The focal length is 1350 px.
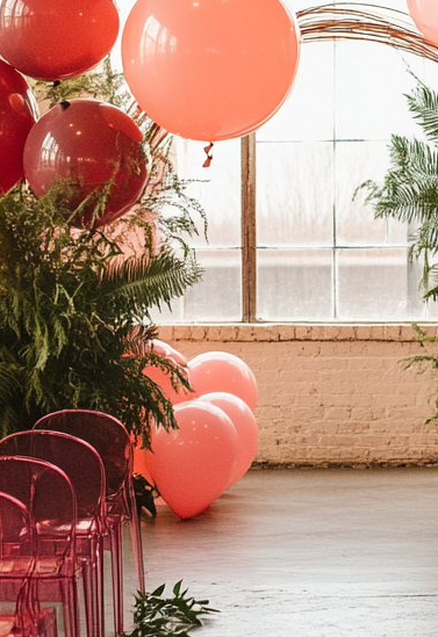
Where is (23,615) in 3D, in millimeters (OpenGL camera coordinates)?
(-560, -855, -4097)

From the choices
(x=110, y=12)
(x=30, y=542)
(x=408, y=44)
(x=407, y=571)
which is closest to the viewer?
(x=30, y=542)

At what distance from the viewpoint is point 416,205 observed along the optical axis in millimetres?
7569

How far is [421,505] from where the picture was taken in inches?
316

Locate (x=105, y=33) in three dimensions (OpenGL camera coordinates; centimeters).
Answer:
(-46, 115, -541)

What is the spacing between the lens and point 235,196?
9.58 m

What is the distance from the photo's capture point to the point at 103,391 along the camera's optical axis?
20.5ft

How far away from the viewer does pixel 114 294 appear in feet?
20.6

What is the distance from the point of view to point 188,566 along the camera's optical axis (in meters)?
6.60

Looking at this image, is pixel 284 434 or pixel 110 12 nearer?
pixel 110 12

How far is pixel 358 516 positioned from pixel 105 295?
2.30m

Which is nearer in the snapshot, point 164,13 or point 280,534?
point 164,13

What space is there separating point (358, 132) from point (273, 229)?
0.91 m

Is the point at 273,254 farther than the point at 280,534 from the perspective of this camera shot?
Yes

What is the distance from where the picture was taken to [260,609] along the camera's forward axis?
227 inches

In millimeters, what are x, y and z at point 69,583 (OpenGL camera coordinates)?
(-475, -844, -4512)

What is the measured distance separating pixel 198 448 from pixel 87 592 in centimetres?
235

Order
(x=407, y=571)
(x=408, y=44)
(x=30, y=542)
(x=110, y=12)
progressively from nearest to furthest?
1. (x=30, y=542)
2. (x=110, y=12)
3. (x=407, y=571)
4. (x=408, y=44)

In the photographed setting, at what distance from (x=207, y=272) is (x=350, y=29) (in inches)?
78.3

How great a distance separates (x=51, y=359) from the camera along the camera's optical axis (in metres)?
6.15

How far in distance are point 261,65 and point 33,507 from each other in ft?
5.70

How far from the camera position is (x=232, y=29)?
4815mm

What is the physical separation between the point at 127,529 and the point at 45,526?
8.26 feet
